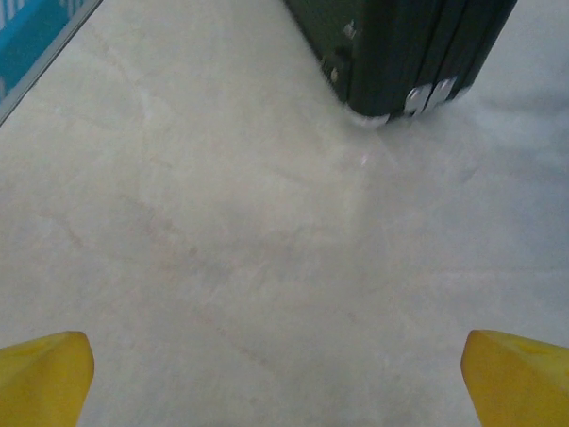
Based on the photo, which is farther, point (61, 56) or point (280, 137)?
point (61, 56)

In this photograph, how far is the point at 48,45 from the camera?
0.959 ft

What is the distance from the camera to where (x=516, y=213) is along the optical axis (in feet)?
0.557

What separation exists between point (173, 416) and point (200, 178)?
107 millimetres

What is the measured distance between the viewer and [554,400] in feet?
0.216

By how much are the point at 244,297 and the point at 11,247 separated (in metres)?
0.121

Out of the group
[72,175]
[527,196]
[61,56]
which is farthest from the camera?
[61,56]

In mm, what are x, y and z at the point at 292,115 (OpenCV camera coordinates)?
(5, -53, 201)

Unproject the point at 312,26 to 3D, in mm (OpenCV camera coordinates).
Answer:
(14, -92, 182)

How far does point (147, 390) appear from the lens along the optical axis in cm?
14.6

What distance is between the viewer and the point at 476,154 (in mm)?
184

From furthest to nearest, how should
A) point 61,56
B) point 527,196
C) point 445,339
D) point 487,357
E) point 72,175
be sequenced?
point 61,56
point 72,175
point 527,196
point 445,339
point 487,357

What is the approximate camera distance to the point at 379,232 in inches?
6.67

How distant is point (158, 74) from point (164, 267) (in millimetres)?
123

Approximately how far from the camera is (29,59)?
0.928 ft

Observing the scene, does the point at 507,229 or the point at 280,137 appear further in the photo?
the point at 280,137

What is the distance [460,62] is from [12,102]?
9.83 inches

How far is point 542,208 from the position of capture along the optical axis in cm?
17.0

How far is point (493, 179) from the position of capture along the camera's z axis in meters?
0.178

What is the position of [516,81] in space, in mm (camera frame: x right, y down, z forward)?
(125, -71, 202)

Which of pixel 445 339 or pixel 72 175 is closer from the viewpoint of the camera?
pixel 445 339

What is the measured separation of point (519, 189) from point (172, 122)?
0.588ft

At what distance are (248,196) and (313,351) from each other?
0.253 ft
